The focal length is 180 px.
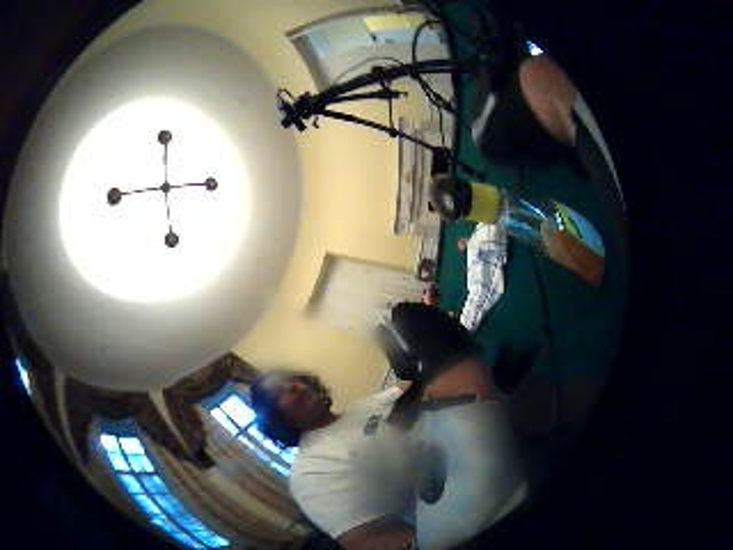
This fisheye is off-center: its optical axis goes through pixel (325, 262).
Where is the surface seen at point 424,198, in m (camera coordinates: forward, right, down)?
(2.763, 1.757, -1.148)

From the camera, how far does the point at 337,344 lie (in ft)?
10.042

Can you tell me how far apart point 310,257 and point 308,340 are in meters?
1.906

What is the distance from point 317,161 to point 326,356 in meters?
3.943

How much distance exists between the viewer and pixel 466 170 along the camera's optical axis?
0.488 m

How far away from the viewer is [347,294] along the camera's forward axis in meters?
3.680

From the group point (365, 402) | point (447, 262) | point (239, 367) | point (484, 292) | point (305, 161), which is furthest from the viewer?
point (305, 161)

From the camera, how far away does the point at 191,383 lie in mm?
2093

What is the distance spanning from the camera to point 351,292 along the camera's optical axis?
367.2 cm

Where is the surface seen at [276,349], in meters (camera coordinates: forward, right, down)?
(3.202, -0.963, 1.701)

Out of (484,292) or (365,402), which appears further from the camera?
(365,402)

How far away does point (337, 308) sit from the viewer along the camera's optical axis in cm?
362.6

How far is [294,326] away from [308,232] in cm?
213.8

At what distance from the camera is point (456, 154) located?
86.9cm

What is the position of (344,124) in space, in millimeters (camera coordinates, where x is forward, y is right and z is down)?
(3025, 401, -2831)

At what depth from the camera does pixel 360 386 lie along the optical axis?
95.47 inches

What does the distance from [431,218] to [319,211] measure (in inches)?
90.99

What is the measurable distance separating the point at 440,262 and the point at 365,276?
240.7 centimetres

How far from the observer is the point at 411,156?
2.588 metres

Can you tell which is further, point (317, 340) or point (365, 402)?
point (317, 340)

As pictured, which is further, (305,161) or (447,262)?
(305,161)

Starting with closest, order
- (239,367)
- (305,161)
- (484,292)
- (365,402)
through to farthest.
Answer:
(484,292) → (365,402) → (239,367) → (305,161)

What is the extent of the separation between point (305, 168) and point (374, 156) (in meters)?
1.545
